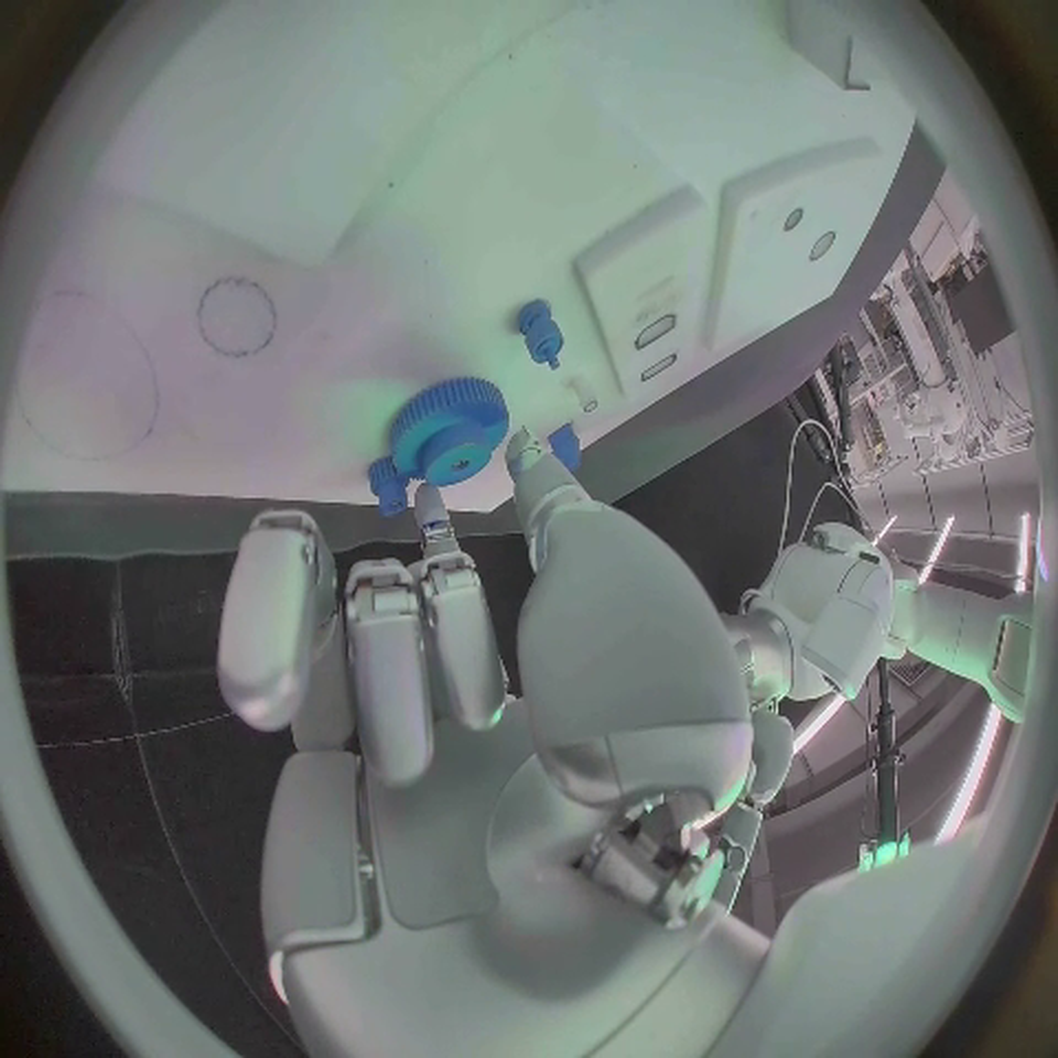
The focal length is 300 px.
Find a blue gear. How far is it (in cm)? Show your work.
Location: (450, 430)
Endpoints: (391, 451), (508, 412)
Apparent size = √((508 − 391)² + (451 − 412)²) = 123 px
Physical size ≈ 5.7 cm
Depth = focal length × physical size ÷ apparent size = 300 × 5.7 ÷ 123 = 13.9 cm
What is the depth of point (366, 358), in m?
0.092
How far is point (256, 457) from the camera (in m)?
0.099
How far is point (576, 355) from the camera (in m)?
0.141
